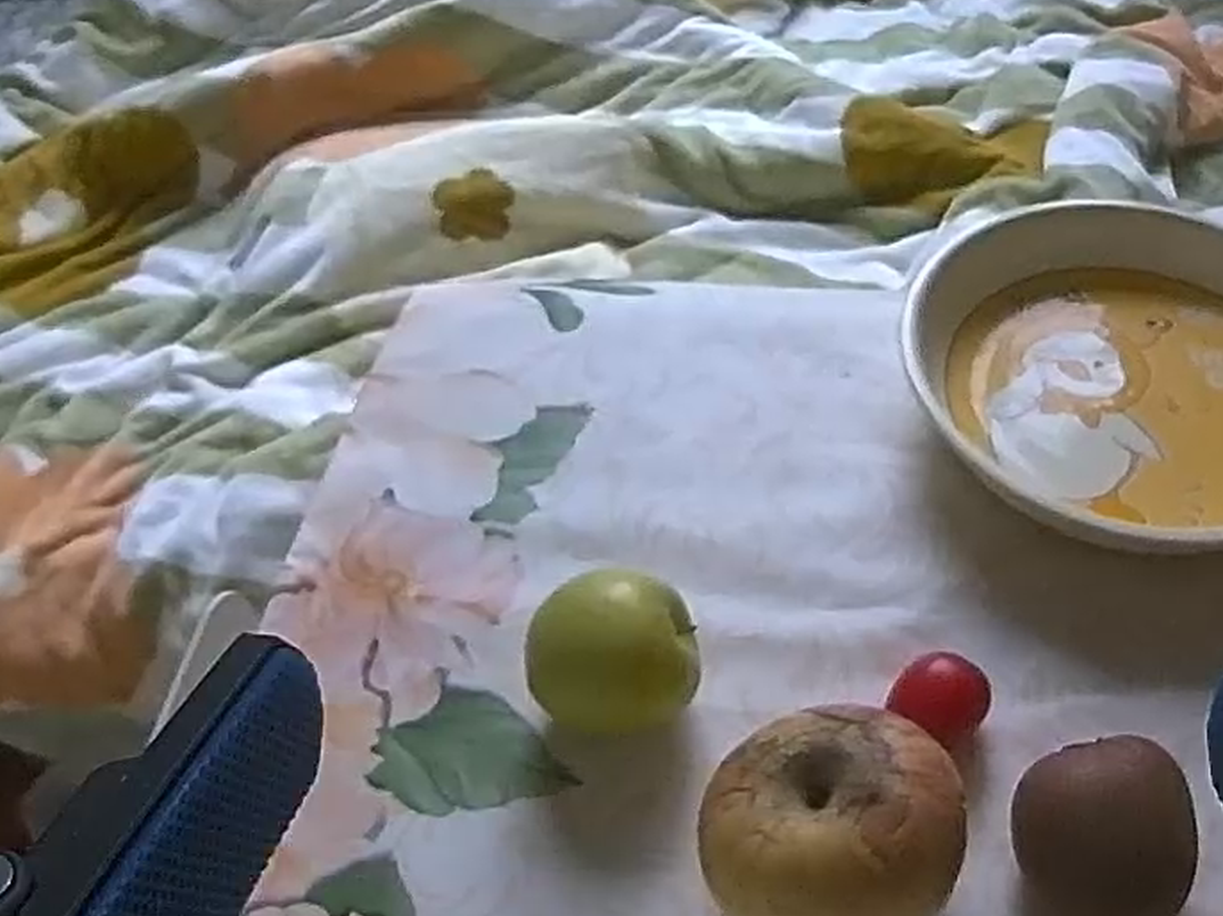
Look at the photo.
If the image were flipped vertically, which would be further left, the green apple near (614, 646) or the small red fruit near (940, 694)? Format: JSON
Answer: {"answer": "the green apple"}
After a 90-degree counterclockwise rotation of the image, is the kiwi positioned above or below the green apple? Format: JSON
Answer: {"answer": "above"}
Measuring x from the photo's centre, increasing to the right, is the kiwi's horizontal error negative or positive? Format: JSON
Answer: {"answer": "positive"}
